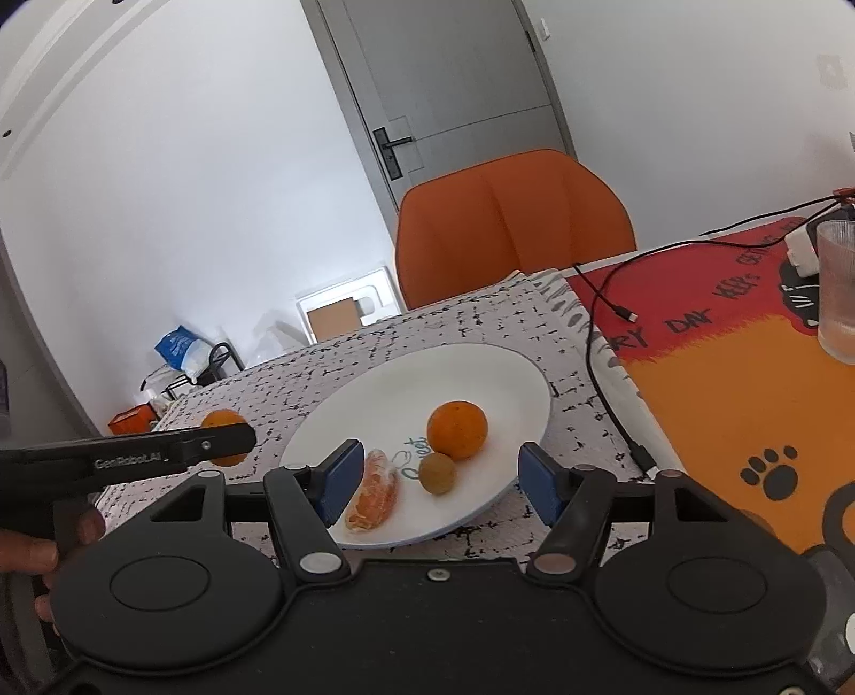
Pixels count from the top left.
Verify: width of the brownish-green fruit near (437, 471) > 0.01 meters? Yes.
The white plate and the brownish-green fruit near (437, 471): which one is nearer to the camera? The brownish-green fruit.
